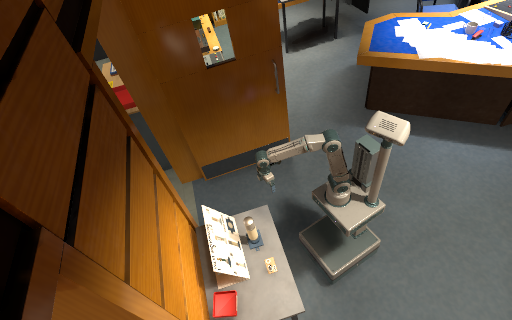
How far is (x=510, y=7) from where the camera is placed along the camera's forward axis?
314.7cm

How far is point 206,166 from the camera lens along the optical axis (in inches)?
124.15

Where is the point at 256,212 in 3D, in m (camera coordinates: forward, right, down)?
(2.044, 0.003, 0.353)

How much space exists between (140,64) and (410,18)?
2.921 meters

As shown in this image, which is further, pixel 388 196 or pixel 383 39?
pixel 383 39

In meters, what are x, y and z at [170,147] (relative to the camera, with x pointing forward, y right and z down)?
(2.918, -0.822, -0.120)

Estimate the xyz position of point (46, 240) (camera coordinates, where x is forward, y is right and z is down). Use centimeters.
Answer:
(59.1, -40.8, 15.7)

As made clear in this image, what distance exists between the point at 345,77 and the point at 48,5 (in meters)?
3.724

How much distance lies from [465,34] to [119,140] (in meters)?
3.407

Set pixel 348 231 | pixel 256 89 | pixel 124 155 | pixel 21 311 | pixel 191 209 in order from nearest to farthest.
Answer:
pixel 21 311
pixel 124 155
pixel 348 231
pixel 256 89
pixel 191 209

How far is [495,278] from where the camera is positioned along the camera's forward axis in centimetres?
231.3

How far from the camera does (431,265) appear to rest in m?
2.439

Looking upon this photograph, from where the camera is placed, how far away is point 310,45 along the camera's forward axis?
4729mm

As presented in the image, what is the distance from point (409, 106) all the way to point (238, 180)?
2.095 m

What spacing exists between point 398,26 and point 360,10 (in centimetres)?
222.1

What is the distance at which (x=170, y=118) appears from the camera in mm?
2674

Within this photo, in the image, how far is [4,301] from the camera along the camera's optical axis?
1.652ft

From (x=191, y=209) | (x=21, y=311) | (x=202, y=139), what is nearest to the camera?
(x=21, y=311)

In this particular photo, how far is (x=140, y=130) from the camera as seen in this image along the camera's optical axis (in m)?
3.014

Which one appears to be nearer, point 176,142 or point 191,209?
point 176,142

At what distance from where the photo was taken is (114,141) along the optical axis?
3.700 ft

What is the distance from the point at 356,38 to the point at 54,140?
4.776 metres

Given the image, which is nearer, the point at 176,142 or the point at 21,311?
the point at 21,311
